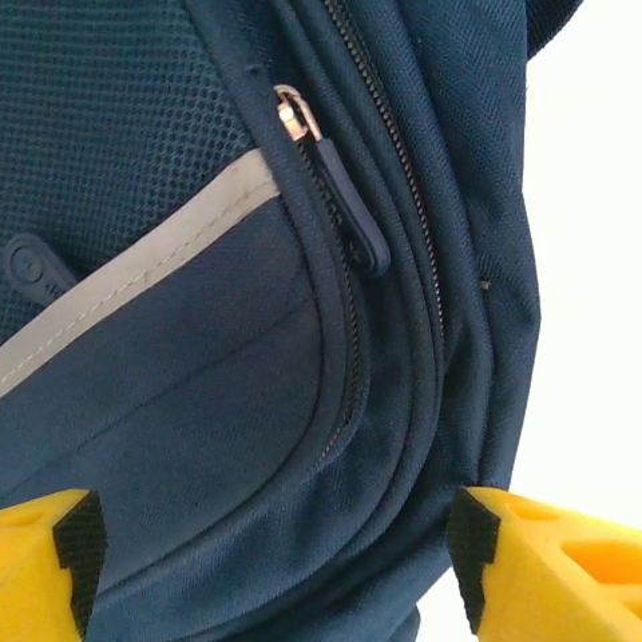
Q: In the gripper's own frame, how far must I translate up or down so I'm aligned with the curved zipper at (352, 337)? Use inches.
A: In the gripper frame, the vertical correction needed to align with the curved zipper at (352, 337) is 1.0 inches up.
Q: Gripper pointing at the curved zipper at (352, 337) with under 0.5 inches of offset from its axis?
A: no
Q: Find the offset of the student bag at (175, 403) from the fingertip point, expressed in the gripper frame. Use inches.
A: I'd say 0.8 inches to the left, 0.3 inches up and 1.0 inches forward.
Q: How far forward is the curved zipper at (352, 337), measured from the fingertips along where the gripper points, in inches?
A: Something like 0.9 inches.
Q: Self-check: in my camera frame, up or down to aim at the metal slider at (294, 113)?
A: Up, as the camera sees it.
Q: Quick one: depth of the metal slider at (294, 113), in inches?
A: Depth: 3.9 inches.
